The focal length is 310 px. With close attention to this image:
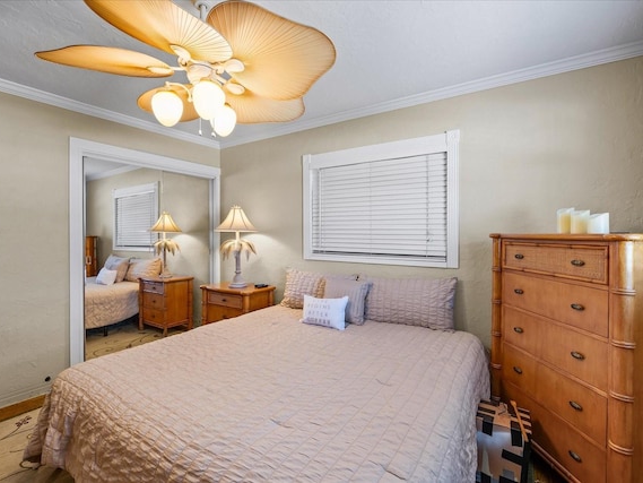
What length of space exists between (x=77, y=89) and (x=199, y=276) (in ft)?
7.34

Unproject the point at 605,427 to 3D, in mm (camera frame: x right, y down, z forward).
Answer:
(1210, 794, 1384)

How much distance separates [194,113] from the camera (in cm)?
173

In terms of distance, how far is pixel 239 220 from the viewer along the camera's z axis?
10.9 ft

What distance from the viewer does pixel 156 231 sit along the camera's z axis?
3.40 meters

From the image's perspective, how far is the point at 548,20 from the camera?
172 centimetres

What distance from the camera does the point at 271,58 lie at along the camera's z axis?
47.5 inches

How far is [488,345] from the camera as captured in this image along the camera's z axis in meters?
2.36

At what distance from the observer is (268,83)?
138 cm

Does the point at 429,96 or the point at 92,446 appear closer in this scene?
the point at 92,446

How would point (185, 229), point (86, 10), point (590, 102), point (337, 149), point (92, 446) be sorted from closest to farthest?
point (92, 446), point (86, 10), point (590, 102), point (337, 149), point (185, 229)

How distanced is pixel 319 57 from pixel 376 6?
0.67 m

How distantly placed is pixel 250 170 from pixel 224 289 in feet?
4.61

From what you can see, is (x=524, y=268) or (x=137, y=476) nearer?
(x=137, y=476)

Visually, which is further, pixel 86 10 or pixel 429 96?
pixel 429 96

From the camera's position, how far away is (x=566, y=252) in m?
1.60

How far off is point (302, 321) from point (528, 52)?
2.35 meters

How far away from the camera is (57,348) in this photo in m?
2.48

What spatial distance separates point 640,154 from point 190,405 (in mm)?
2808

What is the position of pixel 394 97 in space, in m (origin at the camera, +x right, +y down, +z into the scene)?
(0.61, -1.20, 2.63)

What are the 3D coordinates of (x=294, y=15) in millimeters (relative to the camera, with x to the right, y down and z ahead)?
(-146, -1186, 1626)

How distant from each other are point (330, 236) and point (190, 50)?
2.16m

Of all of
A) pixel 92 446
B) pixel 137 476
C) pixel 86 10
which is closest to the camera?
pixel 137 476
